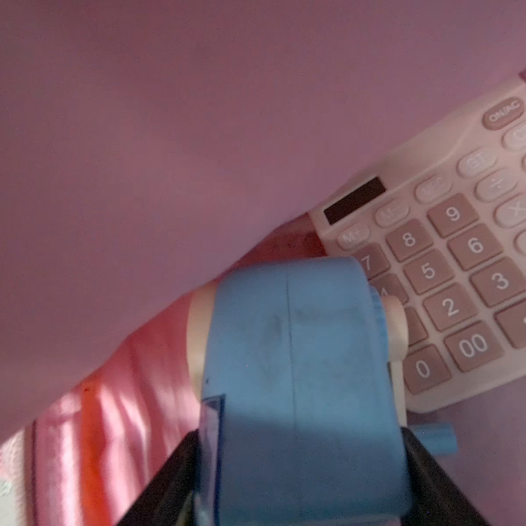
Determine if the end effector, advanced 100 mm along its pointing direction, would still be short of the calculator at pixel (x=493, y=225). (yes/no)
no
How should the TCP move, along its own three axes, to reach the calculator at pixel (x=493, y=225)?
You'd move 89 mm right, 47 mm up and 65 mm forward.
